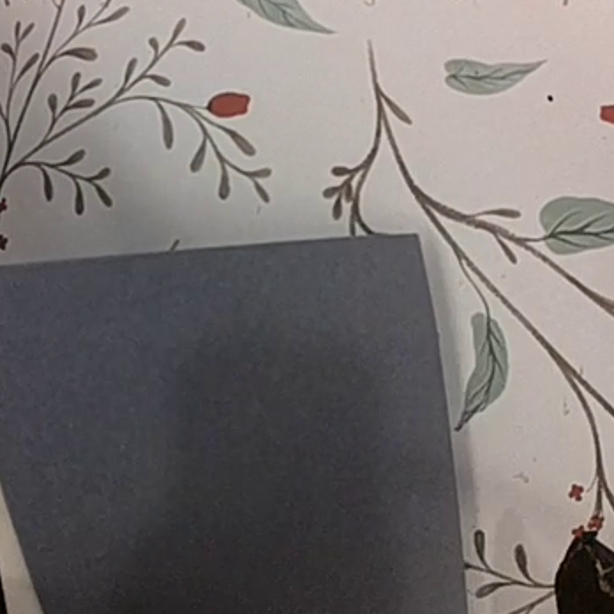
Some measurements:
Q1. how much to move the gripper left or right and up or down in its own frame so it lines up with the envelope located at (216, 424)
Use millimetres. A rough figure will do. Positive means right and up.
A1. [-14, 23]

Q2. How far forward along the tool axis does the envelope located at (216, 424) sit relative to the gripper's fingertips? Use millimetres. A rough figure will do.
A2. 16

